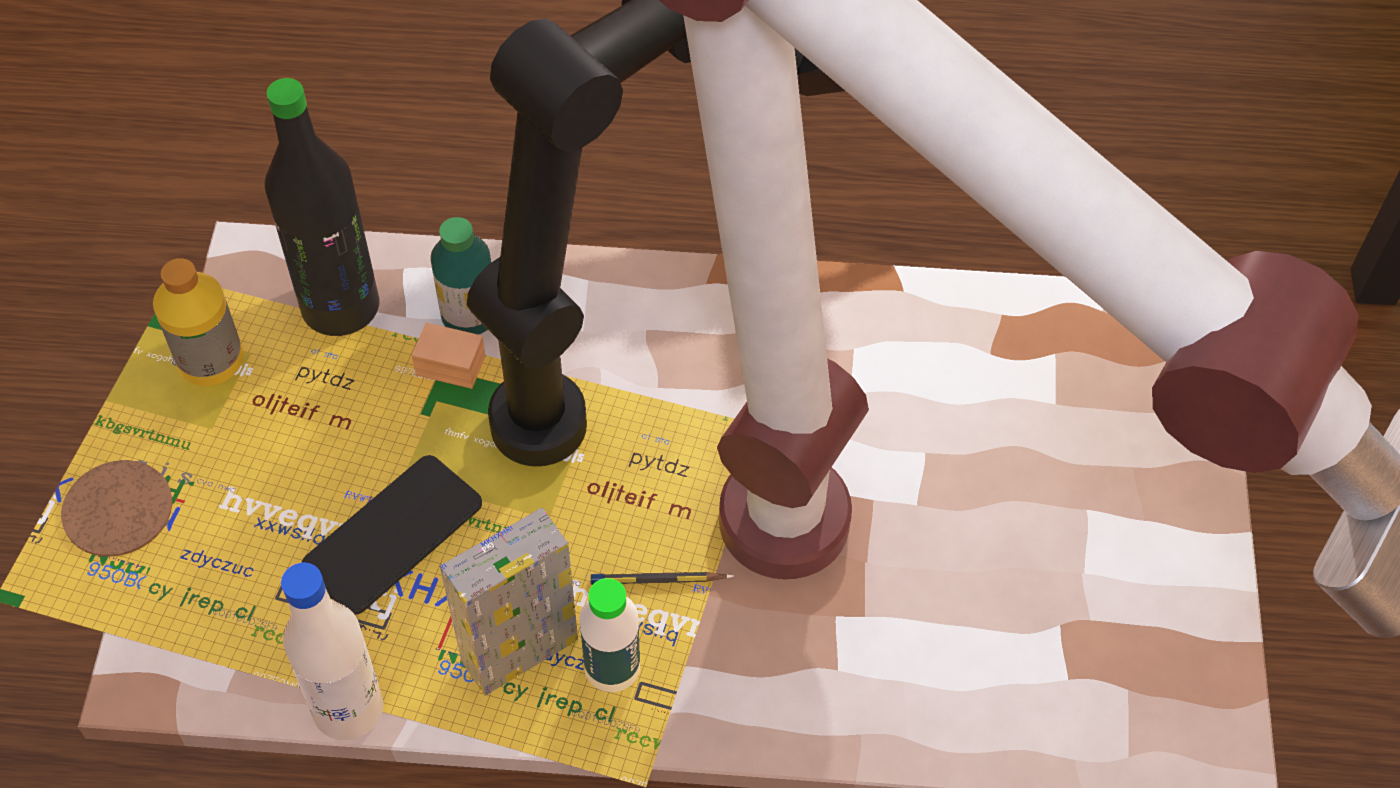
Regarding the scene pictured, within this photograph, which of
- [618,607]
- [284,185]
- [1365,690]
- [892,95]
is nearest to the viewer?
[892,95]

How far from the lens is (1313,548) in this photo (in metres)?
2.343

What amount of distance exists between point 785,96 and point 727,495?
520 mm

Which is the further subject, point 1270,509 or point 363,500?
point 1270,509

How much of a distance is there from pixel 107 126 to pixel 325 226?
121.2 cm

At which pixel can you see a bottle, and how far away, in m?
(458, 273), 1.700 m

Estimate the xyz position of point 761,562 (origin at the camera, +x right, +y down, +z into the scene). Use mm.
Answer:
(53, 147, 1618)

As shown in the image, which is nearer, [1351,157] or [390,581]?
[390,581]

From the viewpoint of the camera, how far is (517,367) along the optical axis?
159.5 centimetres

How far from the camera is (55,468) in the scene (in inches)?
94.02

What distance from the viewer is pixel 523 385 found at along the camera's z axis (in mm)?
1618

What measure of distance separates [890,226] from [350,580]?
47.77 inches

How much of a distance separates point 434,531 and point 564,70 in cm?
49.0

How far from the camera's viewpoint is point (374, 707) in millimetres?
1540

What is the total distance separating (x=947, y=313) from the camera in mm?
1799

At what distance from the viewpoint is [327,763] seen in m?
2.174

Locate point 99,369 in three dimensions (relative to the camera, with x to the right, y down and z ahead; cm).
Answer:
(-79.8, -3.3, 247.2)

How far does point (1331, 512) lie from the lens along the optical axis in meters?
2.372
